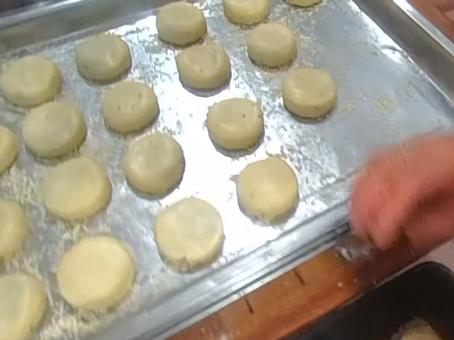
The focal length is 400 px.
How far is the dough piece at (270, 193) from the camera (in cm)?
39.0
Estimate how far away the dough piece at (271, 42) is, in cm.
50.3
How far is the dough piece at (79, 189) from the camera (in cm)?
39.3
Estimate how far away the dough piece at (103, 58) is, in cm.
48.4
